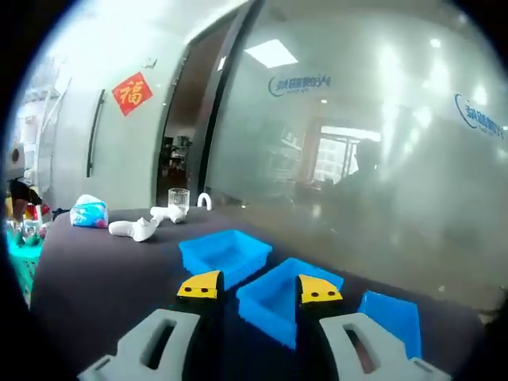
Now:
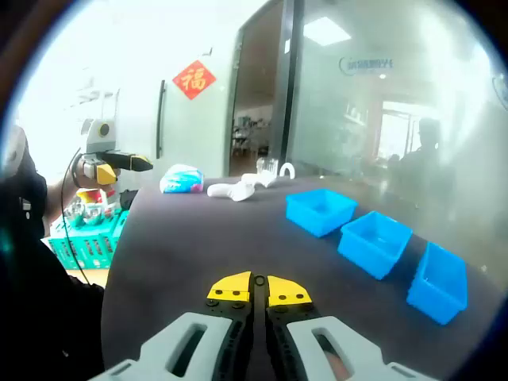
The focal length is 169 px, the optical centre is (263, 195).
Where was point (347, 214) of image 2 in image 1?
[258, 263]
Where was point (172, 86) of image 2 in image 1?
[111, 97]
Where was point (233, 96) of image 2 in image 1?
[166, 114]
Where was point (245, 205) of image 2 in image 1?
[145, 248]
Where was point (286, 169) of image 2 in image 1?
[204, 199]
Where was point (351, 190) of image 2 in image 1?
[272, 224]
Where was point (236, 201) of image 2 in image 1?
[137, 241]
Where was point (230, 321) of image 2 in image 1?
on the gripper
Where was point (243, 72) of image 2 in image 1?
[181, 89]
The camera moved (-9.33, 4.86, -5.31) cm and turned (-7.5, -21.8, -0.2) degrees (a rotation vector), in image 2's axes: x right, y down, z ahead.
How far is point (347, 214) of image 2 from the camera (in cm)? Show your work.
Same point in image 1: (258, 263)
Lens distortion: too large to triangulate
Estimated depth: about 37.7 cm
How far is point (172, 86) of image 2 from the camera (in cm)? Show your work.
Same point in image 1: (111, 97)
Lens distortion: too large to triangulate
Estimated depth: about 118.6 cm
